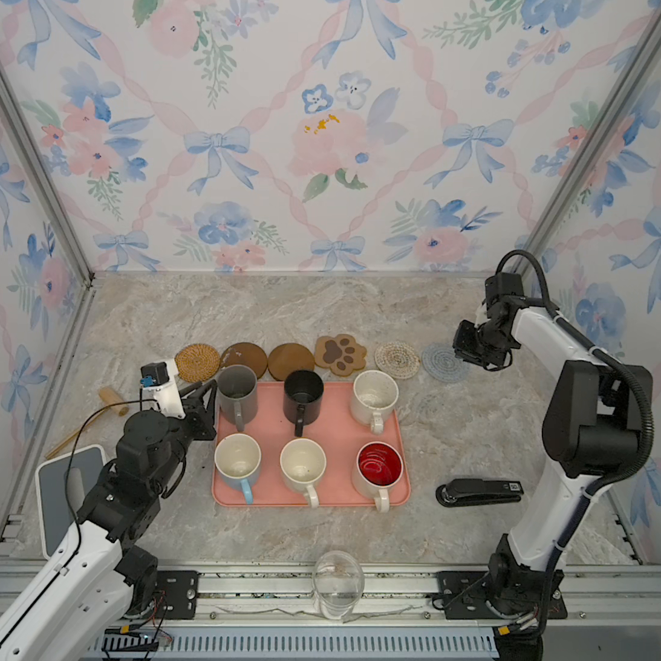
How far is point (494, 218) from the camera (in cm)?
112.6
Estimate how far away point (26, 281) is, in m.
0.990
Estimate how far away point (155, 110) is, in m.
0.925
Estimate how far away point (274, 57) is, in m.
0.854
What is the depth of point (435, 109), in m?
0.923
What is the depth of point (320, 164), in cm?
101.9
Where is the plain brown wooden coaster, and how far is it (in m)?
(283, 359), 1.050 m
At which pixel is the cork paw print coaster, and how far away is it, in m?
(341, 354), 1.062 m
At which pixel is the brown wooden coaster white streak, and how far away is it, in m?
(247, 354), 1.058 m
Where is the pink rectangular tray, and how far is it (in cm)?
(337, 431), 94.4 cm
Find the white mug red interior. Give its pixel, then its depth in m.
(379, 465), 0.874 m
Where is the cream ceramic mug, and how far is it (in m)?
(303, 462), 0.884 m
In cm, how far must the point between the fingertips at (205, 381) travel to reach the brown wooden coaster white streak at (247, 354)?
28.4
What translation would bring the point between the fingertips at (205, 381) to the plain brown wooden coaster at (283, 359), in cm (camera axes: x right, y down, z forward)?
13.9, -1.6, 26.9
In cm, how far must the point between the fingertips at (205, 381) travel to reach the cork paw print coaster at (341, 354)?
39.5
